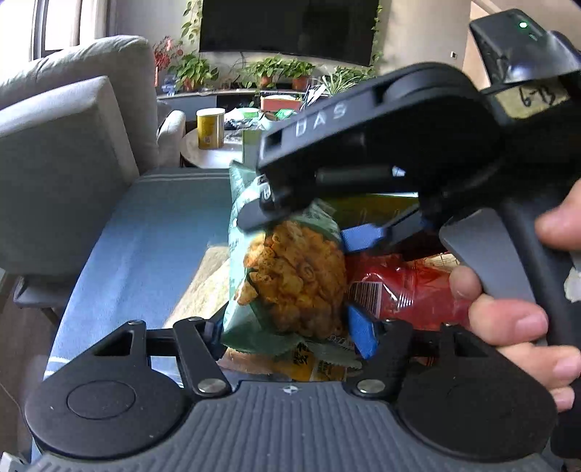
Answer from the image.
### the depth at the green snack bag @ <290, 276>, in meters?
Around 0.127 m.

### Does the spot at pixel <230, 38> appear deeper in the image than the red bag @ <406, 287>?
yes

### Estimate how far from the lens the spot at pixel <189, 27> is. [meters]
I'd say 1.473 m.

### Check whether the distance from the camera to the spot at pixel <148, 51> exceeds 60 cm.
no

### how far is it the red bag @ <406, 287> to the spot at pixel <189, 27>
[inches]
Just about 90.3 in.

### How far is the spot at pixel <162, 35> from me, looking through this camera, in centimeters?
About 143.7 cm from the camera.

